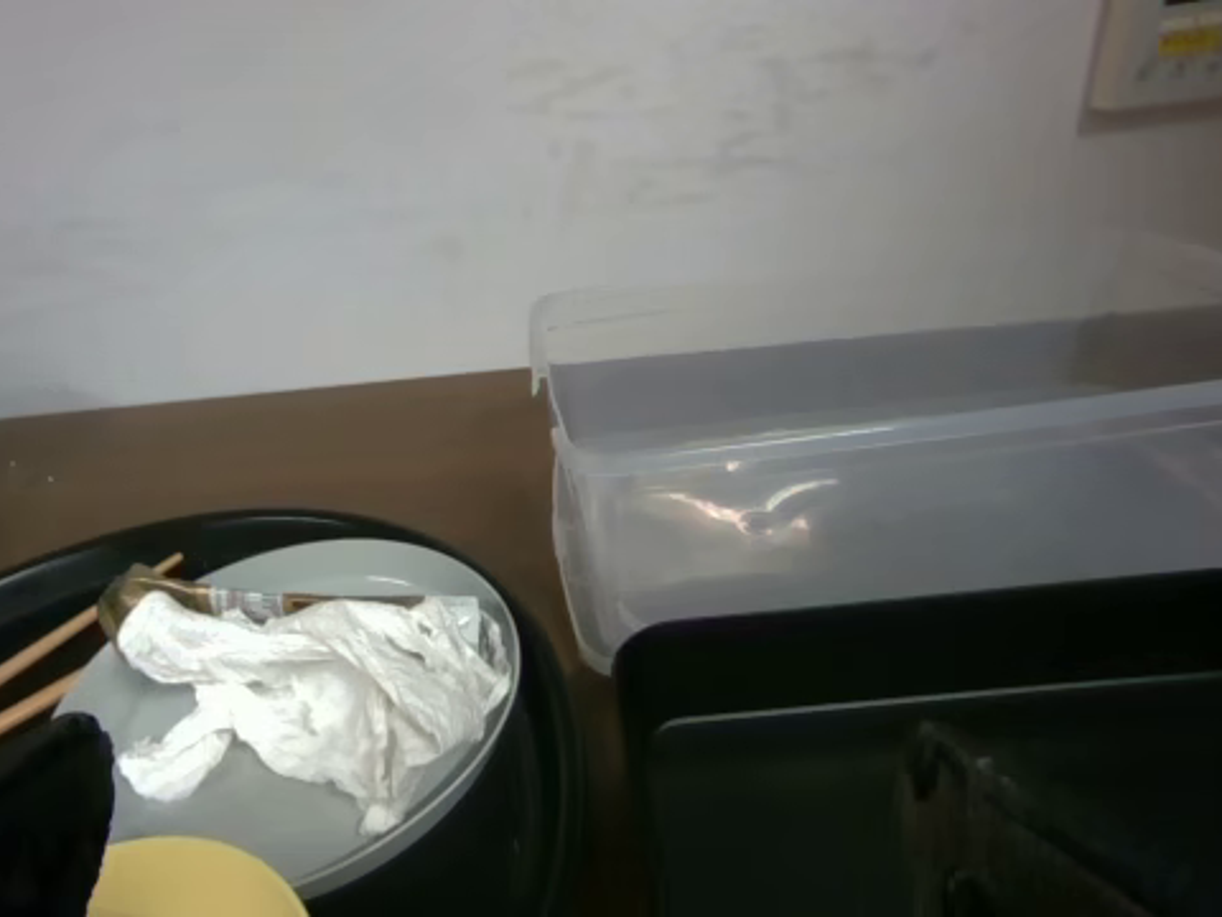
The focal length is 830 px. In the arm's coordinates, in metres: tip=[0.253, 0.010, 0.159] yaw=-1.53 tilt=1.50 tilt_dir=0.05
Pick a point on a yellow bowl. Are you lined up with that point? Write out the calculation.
Yellow bowl: at (169, 877)
Going straight down, the gripper lands: below the picture
Error right in the picture ≈ -0.108 m
Error up in the picture ≈ 0.075 m
Picture right, in the arm's axes = (cos(yaw), sin(yaw)) = (cos(-1.53), sin(-1.53)) = (0.041, -0.999)
Picture up, in the arm's axes = (-sin(yaw), cos(yaw)) = (0.999, 0.041)
Move = error right * picture right + error up * picture up = -0.108 * (0.041, -0.999) + 0.075 * (0.999, 0.041) = (0.070, 0.111) m
Target = tip + move = (0.253, 0.010) + (0.070, 0.111) = (0.323, 0.121) m
Length of the move = sqrt(0.070^2 + 0.111^2) = 0.131 m
Lined up (within 0.02 m)? 0.131 >= 0.02, so no
